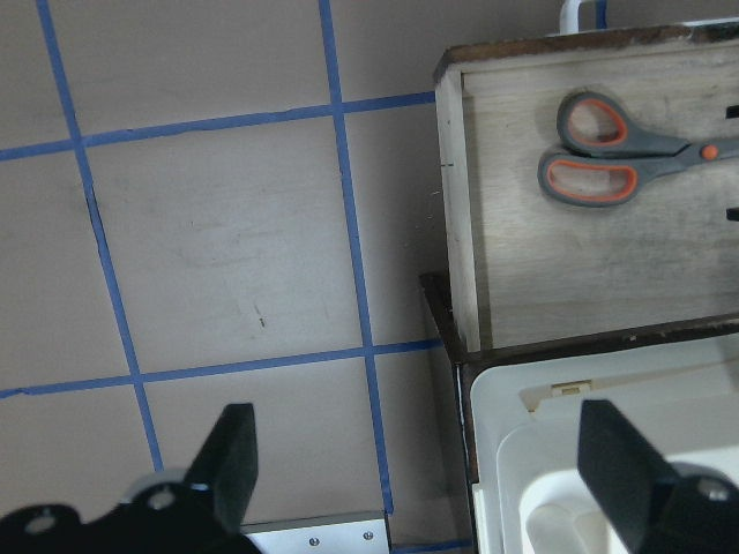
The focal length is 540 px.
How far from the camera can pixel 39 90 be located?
1.581 feet

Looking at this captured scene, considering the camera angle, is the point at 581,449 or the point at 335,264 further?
the point at 335,264

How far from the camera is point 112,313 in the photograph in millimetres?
525

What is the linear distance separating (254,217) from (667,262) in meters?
0.352

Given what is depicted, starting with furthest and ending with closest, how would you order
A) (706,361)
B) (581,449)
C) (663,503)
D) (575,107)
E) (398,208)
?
1. (398,208)
2. (575,107)
3. (706,361)
4. (581,449)
5. (663,503)

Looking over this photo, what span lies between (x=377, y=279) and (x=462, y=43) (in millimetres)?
230

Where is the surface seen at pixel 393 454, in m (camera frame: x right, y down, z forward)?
(0.021, 0.182, 0.558)

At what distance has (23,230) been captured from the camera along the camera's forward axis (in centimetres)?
50.7

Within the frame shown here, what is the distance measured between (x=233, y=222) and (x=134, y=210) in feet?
0.307

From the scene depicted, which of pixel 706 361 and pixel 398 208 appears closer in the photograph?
pixel 706 361

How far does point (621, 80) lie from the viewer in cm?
36.4

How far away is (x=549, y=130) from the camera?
0.375 meters

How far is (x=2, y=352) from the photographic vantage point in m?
0.532

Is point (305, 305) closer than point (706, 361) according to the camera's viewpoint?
No

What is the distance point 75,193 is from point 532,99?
1.354 ft

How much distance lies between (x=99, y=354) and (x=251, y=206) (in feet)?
0.706

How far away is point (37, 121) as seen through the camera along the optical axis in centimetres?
48.7

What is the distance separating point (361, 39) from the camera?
47.8cm

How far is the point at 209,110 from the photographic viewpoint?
0.488 m

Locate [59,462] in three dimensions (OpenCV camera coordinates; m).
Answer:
(-0.326, 0.191, 0.556)

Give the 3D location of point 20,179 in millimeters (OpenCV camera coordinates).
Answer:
(-328, -93, 498)

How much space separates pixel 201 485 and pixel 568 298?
1.130 feet

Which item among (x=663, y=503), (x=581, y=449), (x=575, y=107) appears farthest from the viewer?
(x=575, y=107)
